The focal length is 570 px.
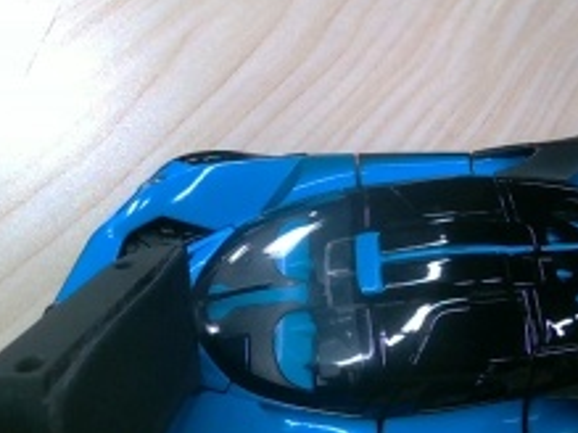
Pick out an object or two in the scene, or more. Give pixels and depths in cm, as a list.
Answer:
- blue toy car (413,304): 9.3 cm

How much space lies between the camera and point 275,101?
6.55 inches

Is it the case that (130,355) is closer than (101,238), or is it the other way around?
(130,355)

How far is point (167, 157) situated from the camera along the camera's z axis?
0.158 meters

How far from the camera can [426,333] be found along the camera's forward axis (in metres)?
0.092

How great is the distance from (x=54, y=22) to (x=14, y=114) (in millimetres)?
38

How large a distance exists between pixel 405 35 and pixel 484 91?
32mm

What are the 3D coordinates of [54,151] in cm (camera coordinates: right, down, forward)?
(-6.0, -1.7, 16.2)

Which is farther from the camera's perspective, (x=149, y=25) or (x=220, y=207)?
(x=149, y=25)

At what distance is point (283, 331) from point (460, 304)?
0.031 meters

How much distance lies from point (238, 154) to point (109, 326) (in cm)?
5.8

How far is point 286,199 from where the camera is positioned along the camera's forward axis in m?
0.118

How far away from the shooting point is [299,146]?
156 millimetres

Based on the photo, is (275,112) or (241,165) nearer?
(241,165)

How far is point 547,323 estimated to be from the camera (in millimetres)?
90

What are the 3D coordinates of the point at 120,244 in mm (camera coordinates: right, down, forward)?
(-30, 5, 111)

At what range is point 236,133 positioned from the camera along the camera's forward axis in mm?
161

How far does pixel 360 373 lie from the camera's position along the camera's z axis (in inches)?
3.70
